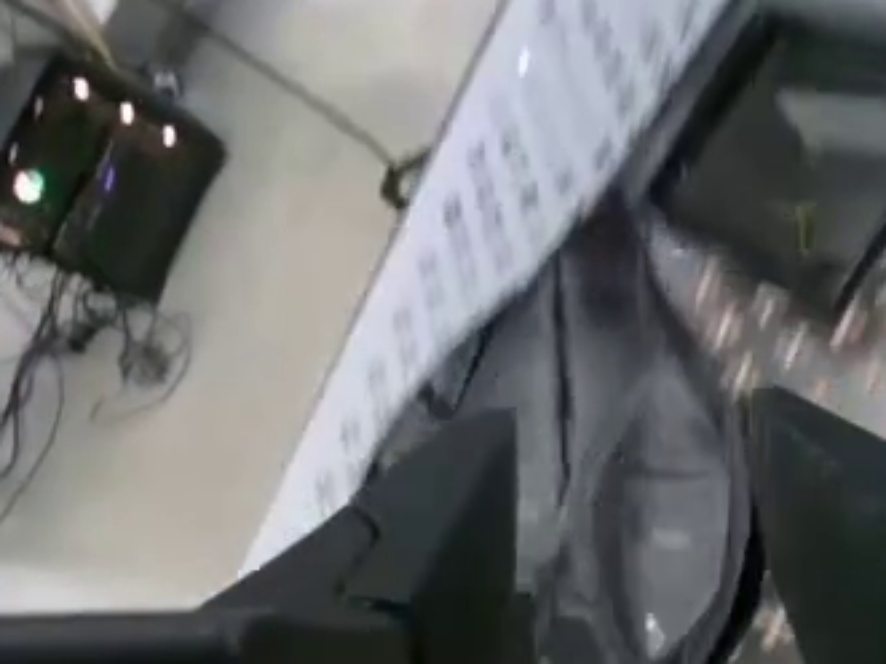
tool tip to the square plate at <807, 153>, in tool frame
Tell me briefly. 4.5 centimetres right, 1.6 centimetres up and 8.2 centimetres forward to reach the square plate at <807, 153>.
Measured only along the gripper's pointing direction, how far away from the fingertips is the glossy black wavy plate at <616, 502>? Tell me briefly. 3.9 centimetres from the fingertips.
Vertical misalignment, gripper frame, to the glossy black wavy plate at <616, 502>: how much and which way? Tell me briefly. It's 4.0 centimetres down.
